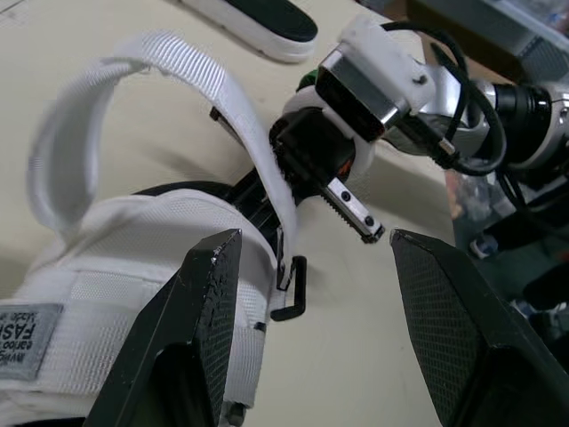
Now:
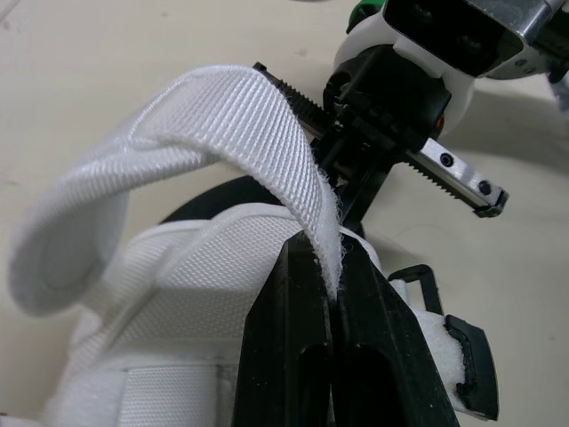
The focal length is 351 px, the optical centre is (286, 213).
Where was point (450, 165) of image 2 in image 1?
[347, 200]
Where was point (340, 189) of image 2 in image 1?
[267, 204]
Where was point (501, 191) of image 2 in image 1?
[380, 226]
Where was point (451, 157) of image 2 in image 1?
[349, 195]
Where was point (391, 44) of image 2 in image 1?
[321, 109]
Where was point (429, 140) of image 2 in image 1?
[336, 179]
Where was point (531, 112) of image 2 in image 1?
[426, 187]
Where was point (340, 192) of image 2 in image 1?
[266, 206]
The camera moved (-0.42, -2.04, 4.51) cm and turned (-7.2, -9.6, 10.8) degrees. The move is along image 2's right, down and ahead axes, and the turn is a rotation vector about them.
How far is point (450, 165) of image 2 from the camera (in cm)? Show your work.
In image 1: (347, 200)
Lens distortion: small
With the camera's turn undone = (347, 200) rotated by (7.2, 9.6, -10.8) degrees = (403, 136)
Shift in x = 403 − 450 = -47 px
Pixels from centre = 403 − 286 = 117 px
Depth = (focal length × move right − pixels from centre × move ahead) / shift = (351 × (-0.42) − 117 × 4.51) / (-47) = (-147.42 − 527.67) / (-47) = -675.09 / (-47) = 14.4 cm
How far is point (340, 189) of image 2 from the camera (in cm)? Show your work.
In image 1: (267, 204)
Lens distortion: small
With the camera's turn undone = (267, 204) rotated by (7.2, 9.6, -10.8) degrees = (320, 158)
Shift in y = 158 − 189 = -31 px
Pixels from centre = 158 − 213 = -55 px
Depth = (focal length × move down − pixels from centre × move ahead) / shift = (351 × (-2.04) − (-55) × 4.51) / (-31) = (-716.04 − (-248.05)) / (-31) = -467.99 / (-31) = 15.1 cm
